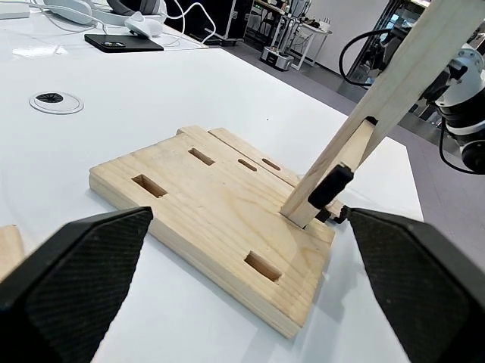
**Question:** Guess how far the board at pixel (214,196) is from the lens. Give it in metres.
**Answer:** Roughly 0.247 m.

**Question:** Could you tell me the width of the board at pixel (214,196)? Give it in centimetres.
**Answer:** 23.2 cm, roughly.

